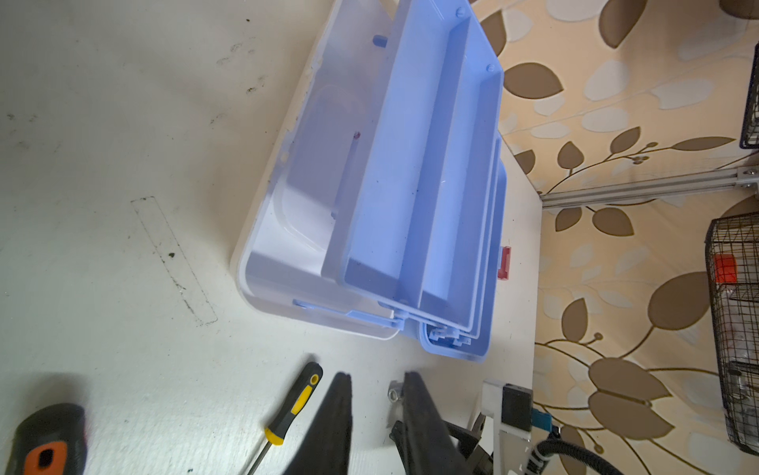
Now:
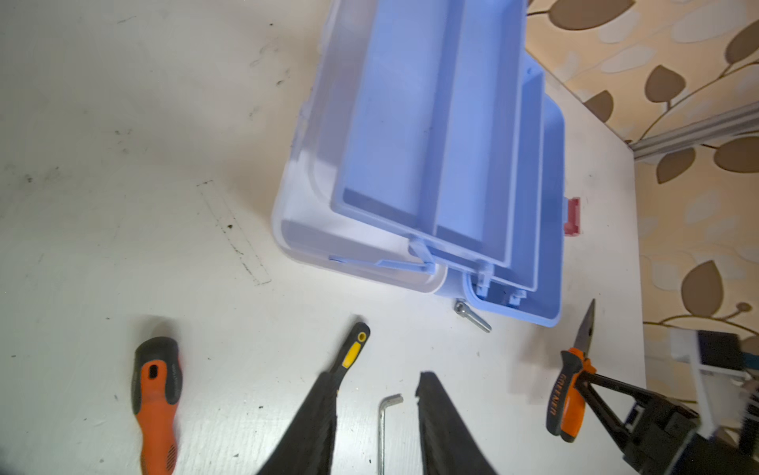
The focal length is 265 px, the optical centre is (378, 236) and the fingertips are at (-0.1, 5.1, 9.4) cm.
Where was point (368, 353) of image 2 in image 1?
[317, 394]
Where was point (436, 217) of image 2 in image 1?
[420, 287]
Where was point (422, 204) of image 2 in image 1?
[404, 267]
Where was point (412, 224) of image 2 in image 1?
[397, 292]
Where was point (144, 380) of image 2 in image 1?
[30, 471]
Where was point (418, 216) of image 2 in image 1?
[402, 282]
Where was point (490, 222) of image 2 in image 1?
[455, 283]
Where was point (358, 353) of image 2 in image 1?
[309, 397]
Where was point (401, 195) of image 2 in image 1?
[389, 260]
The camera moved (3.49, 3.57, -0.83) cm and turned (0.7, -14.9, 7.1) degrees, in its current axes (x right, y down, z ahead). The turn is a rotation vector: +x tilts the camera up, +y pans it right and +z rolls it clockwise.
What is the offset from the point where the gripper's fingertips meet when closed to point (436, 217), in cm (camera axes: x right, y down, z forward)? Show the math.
In image 1: (420, 287)
Lens distortion: small
With the camera's turn undone = (420, 287) rotated by (-0.7, 14.9, -7.1) degrees = (502, 284)
Disparity in y = 284 − 217 = 67 px
Pixels from centre = 284 − 236 = 48 px
Depth = (focal length × move down − pixels from centre × move ahead) / disparity = (265 × 3.57 − 48 × (-0.83)) / 67 = (946.05 − (-39.84)) / 67 = 985.89 / 67 = 14.7 cm
Right of the camera = (x − centre x) × depth / focal length = (436 − 378) × 14.7 / 265 = 3.2 cm
Down from the camera = (y − centre y) × depth / focal length = (217 − 236) × 14.7 / 265 = -1.1 cm
Offset = (right, down, depth) − fingertips = (3.2, -1.1, 14.7) − (-0.1, 5.1, 9.4) = (3.3, -6.2, 5.3) cm
Between the fingers? no
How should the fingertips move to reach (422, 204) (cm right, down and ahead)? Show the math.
In image 1: (404, 267)
Lens distortion: small
With the camera's turn undone = (404, 267) rotated by (-0.7, 14.9, -7.1) degrees = (481, 264)
Disparity in y = 264 − 204 = 60 px
Pixels from centre = 264 − 236 = 28 px
Depth = (focal length × move down − pixels from centre × move ahead) / disparity = (265 × 3.57 − 28 × (-0.83)) / 60 = (946.05 − (-23.24)) / 60 = 969.29 / 60 = 16.2 cm
Right of the camera = (x − centre x) × depth / focal length = (422 − 378) × 16.2 / 265 = 2.7 cm
Down from the camera = (y − centre y) × depth / focal length = (204 − 236) × 16.2 / 265 = -2.0 cm
Offset = (right, down, depth) − fingertips = (2.7, -2.0, 16.2) − (-0.1, 5.1, 9.4) = (2.8, -7.1, 6.8) cm
Between the fingers? no
